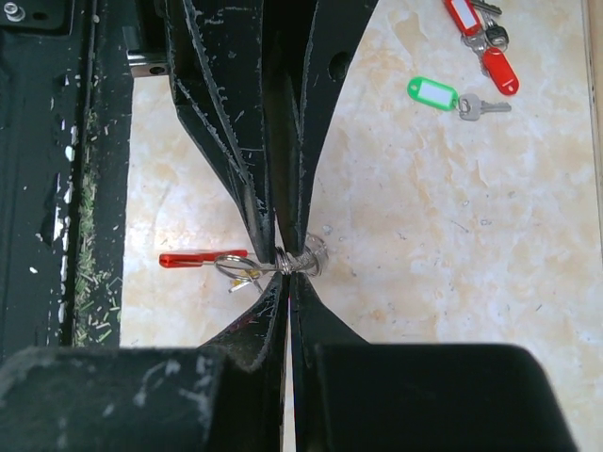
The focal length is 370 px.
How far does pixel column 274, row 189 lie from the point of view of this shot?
Estimated at 15.0 centimetres.
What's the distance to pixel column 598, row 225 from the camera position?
34.6 centimetres, roughly.
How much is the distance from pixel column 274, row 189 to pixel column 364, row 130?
roughly 20.0 centimetres
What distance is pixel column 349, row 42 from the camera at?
The depth is 11.0 centimetres.
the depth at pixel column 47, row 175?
Roughly 28.8 centimetres from the viewpoint.
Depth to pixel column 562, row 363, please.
Somewhere near 32.8 centimetres.
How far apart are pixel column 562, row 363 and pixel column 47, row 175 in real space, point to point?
It comes to 46.6 centimetres.
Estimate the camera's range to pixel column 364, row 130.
Somewhere near 32.5 centimetres.
